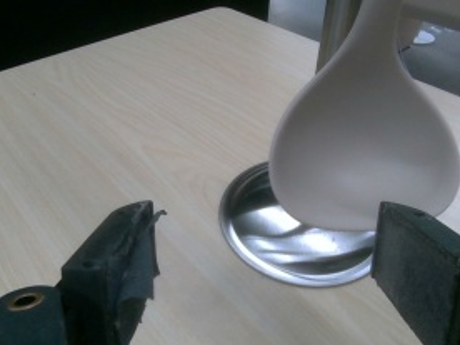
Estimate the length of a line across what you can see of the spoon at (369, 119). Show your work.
Real size: about 7.2 cm
Endpoints: (271, 157), (426, 97)
Size in pixels = sqrt((426 - 271)^2 + (157 - 97)^2) = 166 px
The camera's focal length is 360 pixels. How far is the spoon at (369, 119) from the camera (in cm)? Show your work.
Distance = focal length * real size / size in pixels = 360 * 7.2 / 166 = 15.6 cm
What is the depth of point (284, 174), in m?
0.17
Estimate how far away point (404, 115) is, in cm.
16.2
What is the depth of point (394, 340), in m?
0.24
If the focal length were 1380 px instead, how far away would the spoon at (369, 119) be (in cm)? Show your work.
Distance = focal length * real size / size in pixels = 1380 * 7.2 / 166 = 59.9 cm
